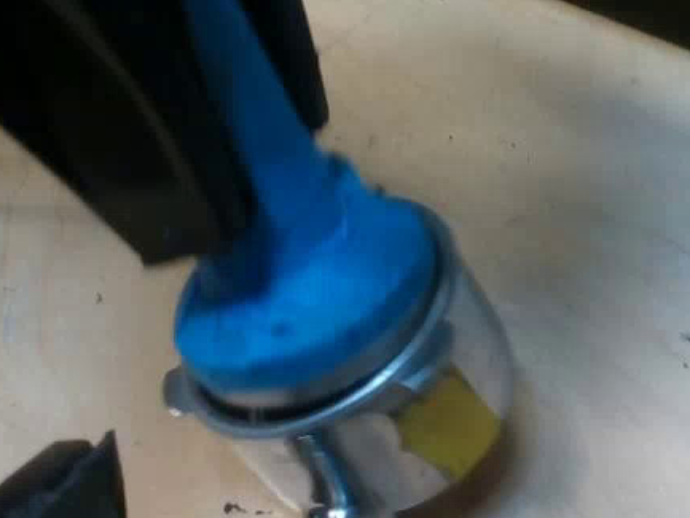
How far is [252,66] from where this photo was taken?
15.2 cm

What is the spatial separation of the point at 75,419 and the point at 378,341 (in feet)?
0.324

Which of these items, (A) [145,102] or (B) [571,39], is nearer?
(A) [145,102]

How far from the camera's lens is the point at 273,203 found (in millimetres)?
158

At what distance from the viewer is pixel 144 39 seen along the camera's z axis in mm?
130

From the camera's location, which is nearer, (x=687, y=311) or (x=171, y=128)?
(x=171, y=128)

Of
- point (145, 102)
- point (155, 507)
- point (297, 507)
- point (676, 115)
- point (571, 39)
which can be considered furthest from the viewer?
point (571, 39)

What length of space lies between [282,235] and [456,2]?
6.76 inches

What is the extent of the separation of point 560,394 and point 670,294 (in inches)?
1.44

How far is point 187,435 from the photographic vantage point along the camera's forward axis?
0.723ft

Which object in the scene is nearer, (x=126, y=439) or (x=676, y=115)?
(x=126, y=439)

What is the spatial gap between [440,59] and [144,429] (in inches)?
5.49

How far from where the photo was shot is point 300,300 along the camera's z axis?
0.531ft

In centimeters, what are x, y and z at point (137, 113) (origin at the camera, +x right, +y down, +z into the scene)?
(-2.9, -2.0, 13.7)

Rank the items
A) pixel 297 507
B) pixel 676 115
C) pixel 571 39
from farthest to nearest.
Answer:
1. pixel 571 39
2. pixel 676 115
3. pixel 297 507

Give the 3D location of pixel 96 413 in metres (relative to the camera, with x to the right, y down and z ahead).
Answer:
(-0.057, 0.036, 0.230)

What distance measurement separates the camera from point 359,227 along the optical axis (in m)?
0.170

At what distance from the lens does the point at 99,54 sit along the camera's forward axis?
0.130 metres

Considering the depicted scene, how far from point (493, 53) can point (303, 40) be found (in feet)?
0.429

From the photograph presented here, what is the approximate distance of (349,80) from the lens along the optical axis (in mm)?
292

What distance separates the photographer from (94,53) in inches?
5.13

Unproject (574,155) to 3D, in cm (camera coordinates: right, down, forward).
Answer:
(6.0, -2.7, 25.3)
